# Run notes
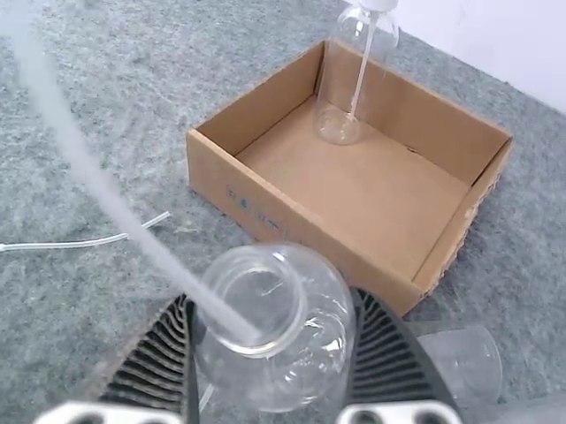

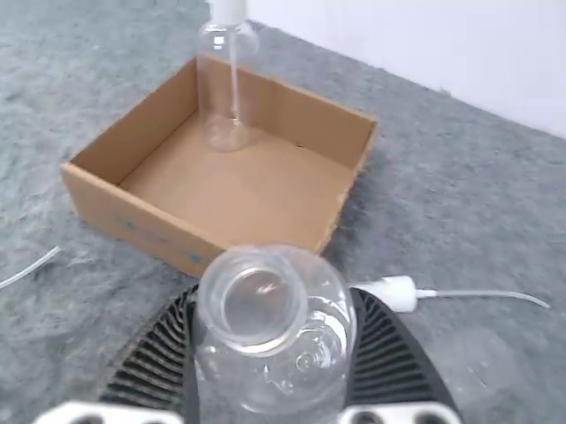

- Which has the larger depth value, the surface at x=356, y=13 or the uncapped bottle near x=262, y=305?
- The surface at x=356, y=13
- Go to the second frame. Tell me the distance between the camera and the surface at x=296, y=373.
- Around 10.8 centimeters
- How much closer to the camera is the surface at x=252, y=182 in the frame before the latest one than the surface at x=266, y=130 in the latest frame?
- 11.1 centimeters
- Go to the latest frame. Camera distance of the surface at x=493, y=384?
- Around 23.3 centimeters
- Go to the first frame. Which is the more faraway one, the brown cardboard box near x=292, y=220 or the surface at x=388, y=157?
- The surface at x=388, y=157
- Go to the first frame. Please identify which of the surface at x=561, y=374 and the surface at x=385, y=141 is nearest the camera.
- The surface at x=561, y=374
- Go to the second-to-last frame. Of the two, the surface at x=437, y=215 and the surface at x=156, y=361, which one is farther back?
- The surface at x=437, y=215
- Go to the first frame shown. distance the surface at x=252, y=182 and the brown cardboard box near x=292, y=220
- Around 3.0 centimeters
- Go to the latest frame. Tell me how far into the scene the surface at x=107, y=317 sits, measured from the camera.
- Around 23.5 centimeters
